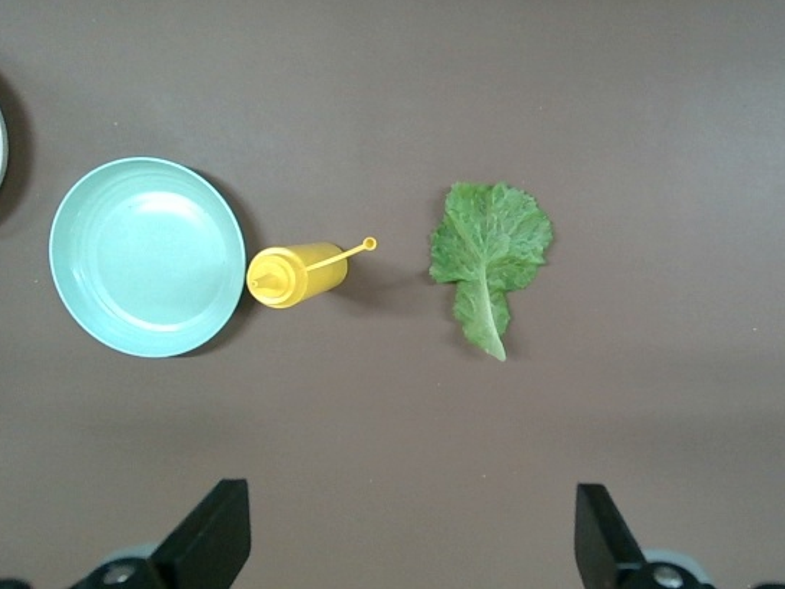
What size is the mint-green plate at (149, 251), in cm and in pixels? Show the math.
Physical size: about 19.7 cm
Edge pixels: (75, 185), (218, 328)
Apparent size = sqrt((218 - 75)^2 + (328 - 185)^2) = 202 px
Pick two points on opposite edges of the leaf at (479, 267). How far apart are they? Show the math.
Physical size: about 13.9 cm
Edge pixels: (459, 319), (512, 187)
Apparent size = sqrt((512 - 459)^2 + (319 - 187)^2) = 142 px
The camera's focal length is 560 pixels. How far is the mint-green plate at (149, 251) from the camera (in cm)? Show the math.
Depth = focal length * physical size / apparent size = 560 * 19.7 / 202 = 54.6 cm
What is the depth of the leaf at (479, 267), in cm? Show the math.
Depth = focal length * physical size / apparent size = 560 * 13.9 / 142 = 54.8 cm
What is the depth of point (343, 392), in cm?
58.4
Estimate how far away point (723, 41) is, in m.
0.528
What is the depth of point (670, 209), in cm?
54.9
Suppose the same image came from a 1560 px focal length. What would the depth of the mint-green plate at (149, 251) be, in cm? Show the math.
Depth = focal length * physical size / apparent size = 1560 * 19.7 / 202 = 152.1 cm
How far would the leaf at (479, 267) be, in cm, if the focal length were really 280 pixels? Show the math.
Depth = focal length * physical size / apparent size = 280 * 13.9 / 142 = 27.4 cm
